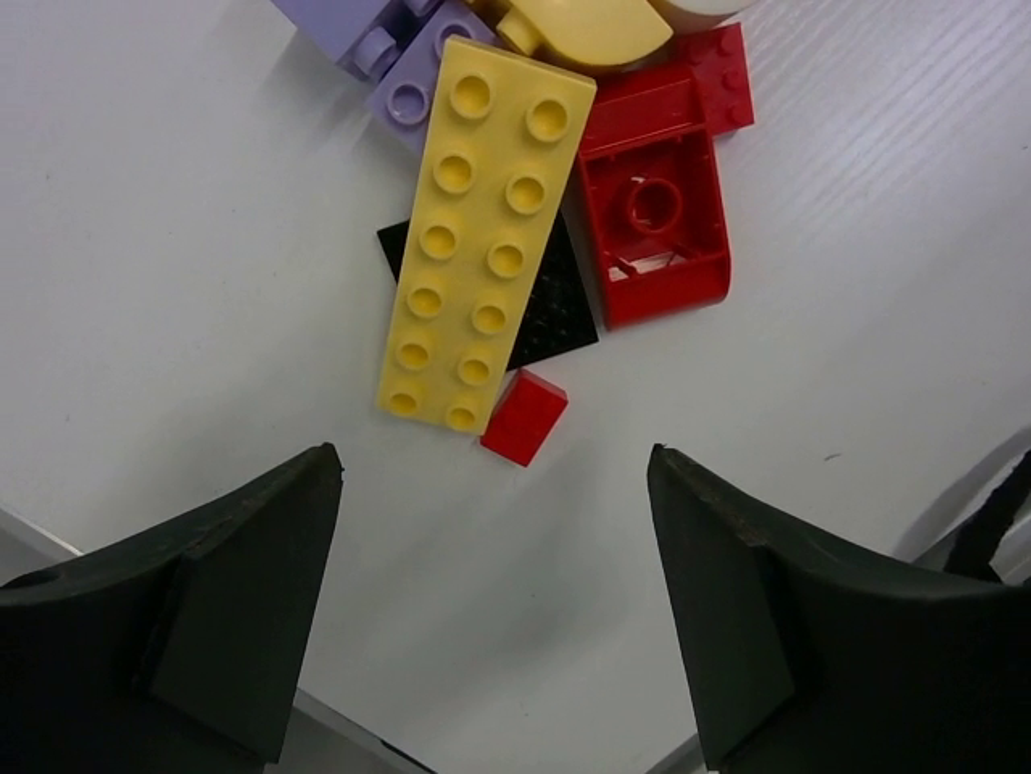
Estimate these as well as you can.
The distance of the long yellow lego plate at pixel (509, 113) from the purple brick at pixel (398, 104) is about 2.8 cm.
